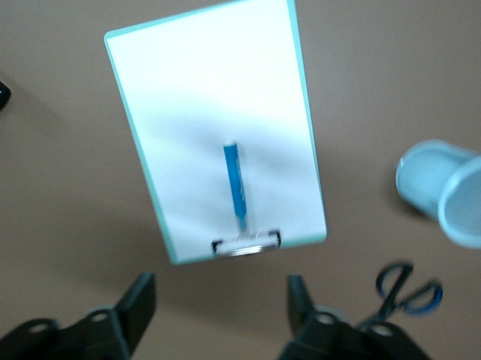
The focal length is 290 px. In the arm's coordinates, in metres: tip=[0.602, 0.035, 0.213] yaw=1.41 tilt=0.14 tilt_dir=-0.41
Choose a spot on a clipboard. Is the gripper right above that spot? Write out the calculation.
Clipboard: at (211, 76)
Where the gripper would land: (237, 187)
Error right in the image ≈ -0.029 m
Error up in the image ≈ 0.134 m
Image right, in the arm's axes = (cos(yaw), sin(yaw)) = (cos(1.41), sin(1.41)) = (0.160, 0.987)
Image up, in the arm's axes = (-sin(yaw), cos(yaw)) = (-0.987, 0.160)
Move = error right × image right + error up × image up = -0.029 × (0.160, 0.987) + 0.134 × (-0.987, 0.160) = (-0.137, -0.007) m
Goal = tip + move = (0.602, 0.035) + (-0.137, -0.007) = (0.465, 0.028) m
Distance to move = √((-0.137)² + (-0.007)²) = 0.137 m
Lined up (within 0.02 m)? 0.137 ≥ 0.02, so no
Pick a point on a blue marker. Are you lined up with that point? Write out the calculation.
Blue marker: at (231, 153)
Where the gripper would land: (237, 187)
Error right in the image ≈ -0.007 m
Error up in the image ≈ 0.043 m
Image right, in the arm's axes = (cos(yaw), sin(yaw)) = (cos(1.41), sin(1.41)) = (0.160, 0.987)
Image up, in the arm's axes = (-sin(yaw), cos(yaw)) = (-0.987, 0.160)
Move = error right × image right + error up × image up = -0.007 × (0.160, 0.987) + 0.043 × (-0.987, 0.160) = (-0.044, 0.000) m
Goal = tip + move = (0.602, 0.035) + (-0.044, 0.000) = (0.558, 0.035) m
Distance to move = √((-0.044)² + 0.000²) = 0.044 m
Lined up (within 0.02 m)? 0.044 ≥ 0.02, so no
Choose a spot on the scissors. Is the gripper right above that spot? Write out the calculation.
Scissors: at (433, 288)
Where the gripper would land: (237, 187)
Error right in the image ≈ 0.277 m
Error up in the image ≈ -0.157 m
Image right, in the arm's axes = (cos(yaw), sin(yaw)) = (cos(1.41), sin(1.41)) = (0.160, 0.987)
Image up, in the arm's axes = (-sin(yaw), cos(yaw)) = (-0.987, 0.160)
Move = error right × image right + error up × image up = 0.277 × (0.160, 0.987) + (-0.157) × (-0.987, 0.160) = (0.199, 0.248) m
Goal = tip + move = (0.602, 0.035) + (0.199, 0.248) = (0.801, 0.283) m
Distance to move = √(0.199² + 0.248²) = 0.318 m
Lined up (within 0.02 m)? 0.318 ≥ 0.02, so no
